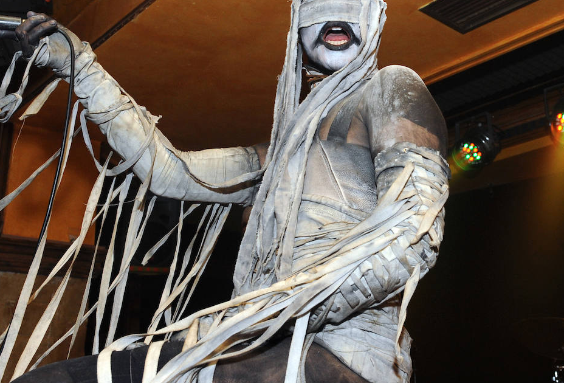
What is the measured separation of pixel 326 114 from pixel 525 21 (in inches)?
101

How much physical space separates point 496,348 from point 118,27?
363 cm

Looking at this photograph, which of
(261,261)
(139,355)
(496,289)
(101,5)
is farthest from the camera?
(496,289)

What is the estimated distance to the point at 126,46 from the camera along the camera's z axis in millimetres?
3905

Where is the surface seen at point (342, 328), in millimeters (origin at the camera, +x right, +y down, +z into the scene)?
(99, 225, 1262)

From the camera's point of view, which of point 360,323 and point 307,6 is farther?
point 307,6

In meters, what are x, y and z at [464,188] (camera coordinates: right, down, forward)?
(1.46, -0.03, 6.24)

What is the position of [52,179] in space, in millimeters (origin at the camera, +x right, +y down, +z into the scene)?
(-1495, -81, 4890)

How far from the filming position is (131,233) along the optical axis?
155 centimetres

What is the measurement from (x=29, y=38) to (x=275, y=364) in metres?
0.77

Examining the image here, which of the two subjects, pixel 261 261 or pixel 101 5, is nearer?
pixel 261 261

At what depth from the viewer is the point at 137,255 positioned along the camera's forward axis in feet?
18.6

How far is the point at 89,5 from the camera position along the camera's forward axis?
13.2 feet

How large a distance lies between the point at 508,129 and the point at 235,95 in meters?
2.49

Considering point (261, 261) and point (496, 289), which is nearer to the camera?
point (261, 261)

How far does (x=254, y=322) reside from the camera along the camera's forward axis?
1.09 meters

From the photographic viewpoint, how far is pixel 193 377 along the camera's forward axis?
109cm

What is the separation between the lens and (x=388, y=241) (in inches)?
45.0

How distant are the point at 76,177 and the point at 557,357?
10.6ft

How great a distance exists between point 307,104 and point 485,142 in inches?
162

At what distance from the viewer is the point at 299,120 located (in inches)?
56.8

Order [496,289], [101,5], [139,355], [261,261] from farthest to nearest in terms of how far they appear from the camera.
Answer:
[496,289], [101,5], [261,261], [139,355]

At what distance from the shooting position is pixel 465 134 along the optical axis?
549 cm
